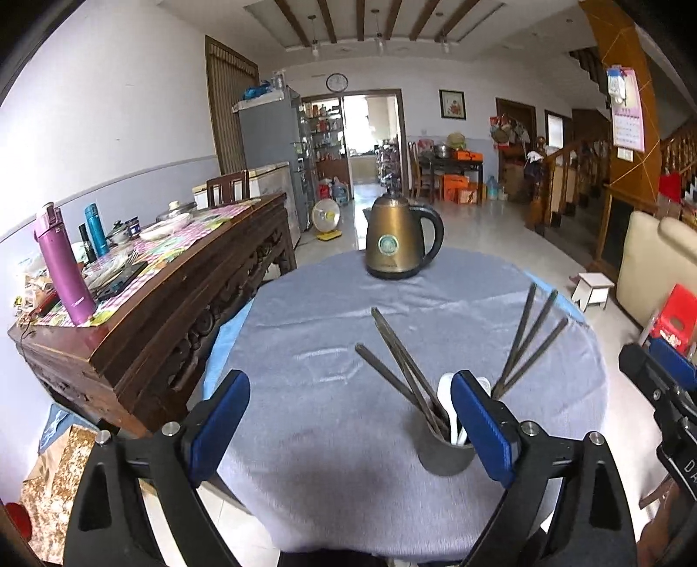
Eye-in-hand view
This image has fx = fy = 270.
How far does the camera sit from the bronze electric kettle at pixel (399,237), in cm?
Answer:
66.2
Point to the round table.
Answer:
(331,393)
Depth to the dark utensil cup at pixel (444,454), please. [cm]
Answer:
23.1
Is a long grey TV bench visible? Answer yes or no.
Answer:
no
